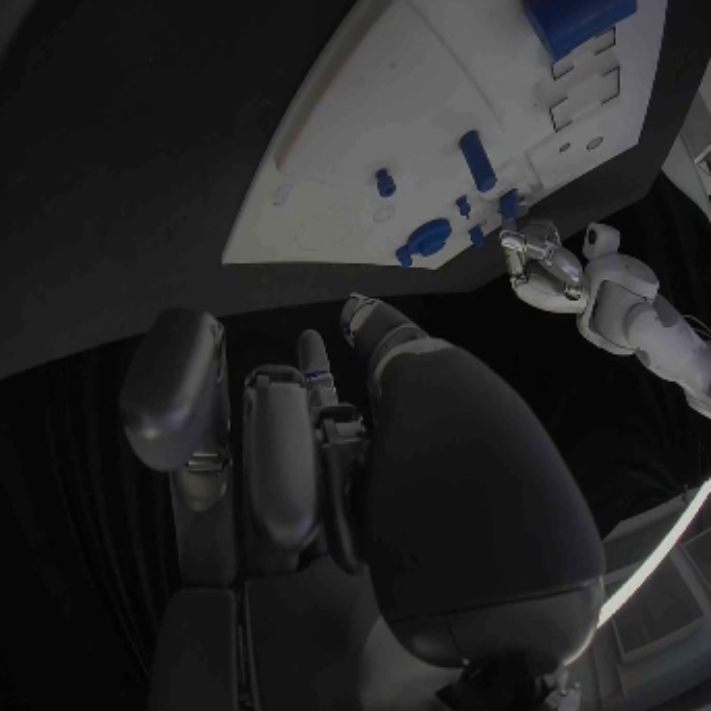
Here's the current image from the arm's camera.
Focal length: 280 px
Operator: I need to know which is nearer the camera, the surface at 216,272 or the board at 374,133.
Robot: the board at 374,133
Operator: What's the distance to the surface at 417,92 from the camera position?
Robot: 13.4cm
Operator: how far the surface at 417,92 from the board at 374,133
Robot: 3.4cm
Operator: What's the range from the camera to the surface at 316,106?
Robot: 12.8cm
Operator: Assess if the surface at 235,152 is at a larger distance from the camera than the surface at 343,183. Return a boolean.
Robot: false
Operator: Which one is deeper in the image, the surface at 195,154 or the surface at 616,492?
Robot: the surface at 616,492
